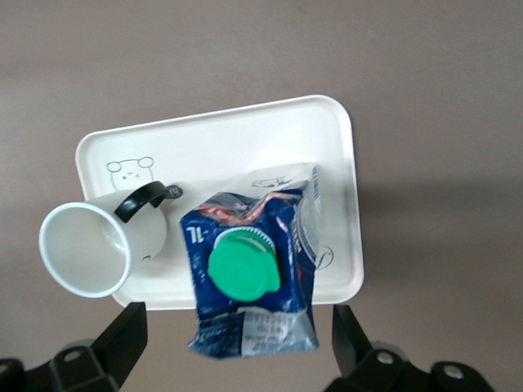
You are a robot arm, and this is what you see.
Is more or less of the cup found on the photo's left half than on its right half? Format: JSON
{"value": "more"}
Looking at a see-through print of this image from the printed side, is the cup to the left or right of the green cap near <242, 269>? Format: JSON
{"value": "left"}
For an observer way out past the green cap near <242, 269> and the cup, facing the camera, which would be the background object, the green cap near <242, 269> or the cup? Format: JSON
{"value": "the green cap"}
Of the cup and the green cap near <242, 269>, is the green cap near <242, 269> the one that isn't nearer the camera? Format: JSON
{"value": "no"}
